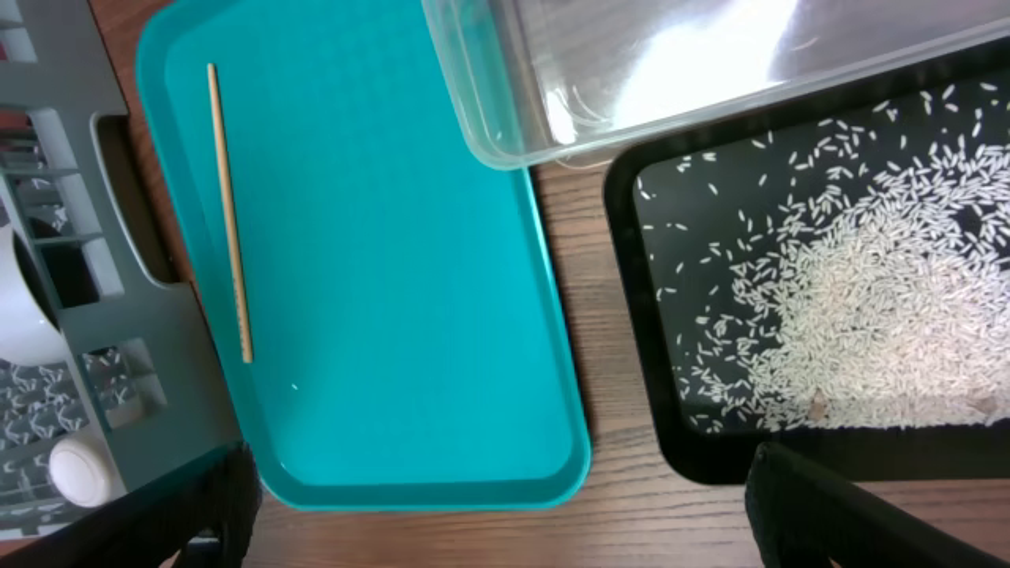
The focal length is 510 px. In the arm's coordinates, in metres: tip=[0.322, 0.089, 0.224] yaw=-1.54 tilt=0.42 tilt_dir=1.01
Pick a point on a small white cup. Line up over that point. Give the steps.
Small white cup: pixel (33, 346)
Where the gripper would land: (633, 270)
Error right in the image: about -0.404 m
Error up in the image: about -0.068 m
Image right, in the arm's axes = (cos(yaw), sin(yaw)) = (cos(-1.54), sin(-1.54)) = (0.031, -1.000)
Image up, in the arm's axes = (-sin(yaw), cos(yaw)) = (1.000, 0.031)
Move = error right * image right + error up * image up = -0.404 * (0.031, -1.000) + (-0.068) * (1.000, 0.031) = (-0.081, 0.402) m
New position = tip + move = (0.322, 0.089) + (-0.081, 0.402) = (0.241, 0.491) m
Length of the move = sqrt((-0.081)^2 + 0.402^2) = 0.410 m
Lined up before moving (within 0.02 m)? 0.410 >= 0.02, so no
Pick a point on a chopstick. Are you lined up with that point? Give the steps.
Chopstick: pixel (212, 70)
Where the gripper would land: (633, 270)
Error right in the image: about -0.325 m
Error up in the image: about 0.134 m
Image right, in the arm's axes = (cos(yaw), sin(yaw)) = (cos(-1.54), sin(-1.54)) = (0.031, -1.000)
Image up, in the arm's axes = (-sin(yaw), cos(yaw)) = (1.000, 0.031)
Move = error right * image right + error up * image up = -0.325 * (0.031, -1.000) + 0.134 * (1.000, 0.031) = (0.124, 0.329) m
New position = tip + move = (0.322, 0.089) + (0.124, 0.329) = (0.446, 0.418) m
Length of the move = sqrt(0.124^2 + 0.329^2) = 0.352 m
Lined up (within 0.02 m)? 0.352 >= 0.02, so no
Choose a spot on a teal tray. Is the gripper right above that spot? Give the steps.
Teal tray: pixel (404, 393)
Where the gripper would land: (633, 270)
Error right in the image: about -0.162 m
Error up in the image: about -0.107 m
Image right, in the arm's axes = (cos(yaw), sin(yaw)) = (cos(-1.54), sin(-1.54)) = (0.031, -1.000)
Image up, in the arm's axes = (-sin(yaw), cos(yaw)) = (1.000, 0.031)
Move = error right * image right + error up * image up = -0.162 * (0.031, -1.000) + (-0.107) * (1.000, 0.031) = (-0.112, 0.159) m
New position = tip + move = (0.322, 0.089) + (-0.112, 0.159) = (0.210, 0.248) m
Length of the move = sqrt((-0.112)^2 + 0.159^2) = 0.194 m
Lined up (within 0.02 m)? 0.194 >= 0.02, so no
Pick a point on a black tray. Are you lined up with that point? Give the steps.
Black tray: pixel (949, 452)
Where the gripper would land: (633, 270)
Error right in the image: about 0.161 m
Error up in the image: about -0.080 m
Image right, in the arm's axes = (cos(yaw), sin(yaw)) = (cos(-1.54), sin(-1.54)) = (0.031, -1.000)
Image up, in the arm's axes = (-sin(yaw), cos(yaw)) = (1.000, 0.031)
Move = error right * image right + error up * image up = 0.161 * (0.031, -1.000) + (-0.080) * (1.000, 0.031) = (-0.075, -0.163) m
New position = tip + move = (0.322, 0.089) + (-0.075, -0.163) = (0.247, -0.074) m
Length of the move = sqrt((-0.075)^2 + (-0.163)^2) = 0.179 m
Lined up (within 0.02 m)? 0.179 >= 0.02, so no
